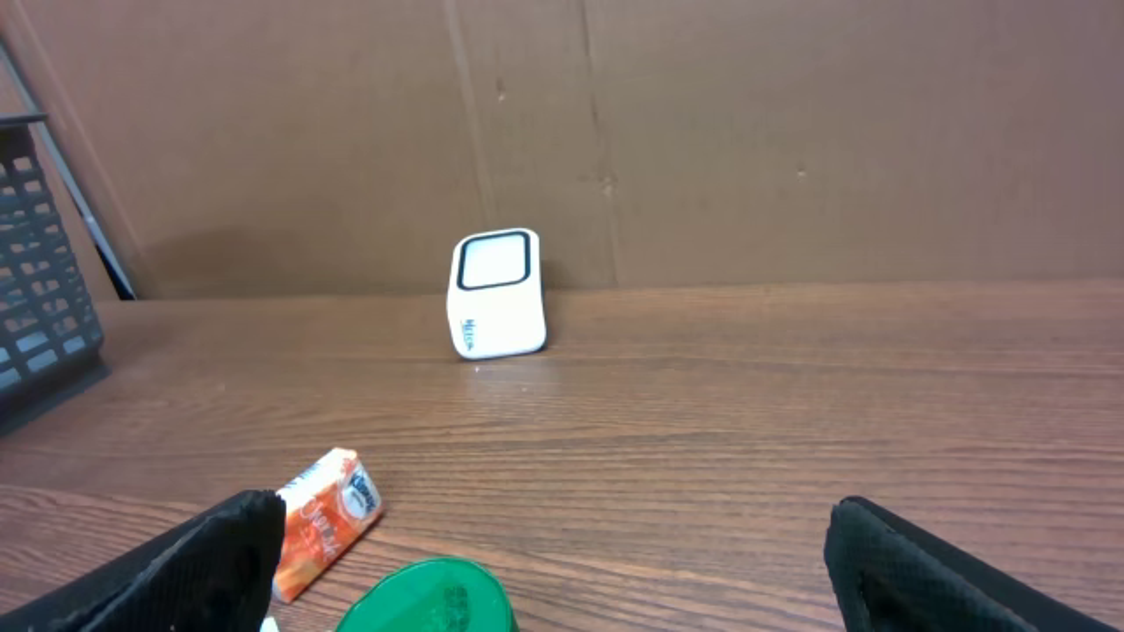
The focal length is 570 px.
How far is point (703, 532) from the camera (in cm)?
32.0
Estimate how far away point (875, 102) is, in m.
0.495
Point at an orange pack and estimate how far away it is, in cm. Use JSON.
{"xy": [334, 502], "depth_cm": 33.6}
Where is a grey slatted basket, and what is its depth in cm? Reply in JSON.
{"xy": [48, 332], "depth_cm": 57.6}
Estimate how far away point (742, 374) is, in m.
0.455
